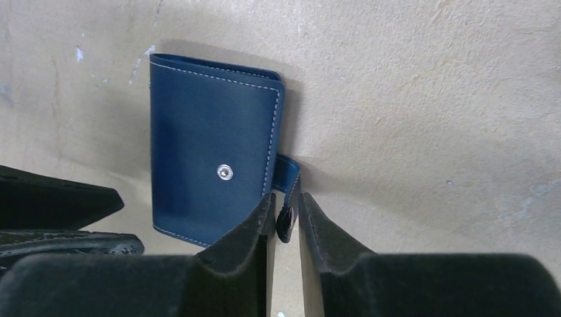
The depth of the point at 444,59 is 5 inches.
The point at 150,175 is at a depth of 8 inches.
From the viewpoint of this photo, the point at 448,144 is 6 inches away.
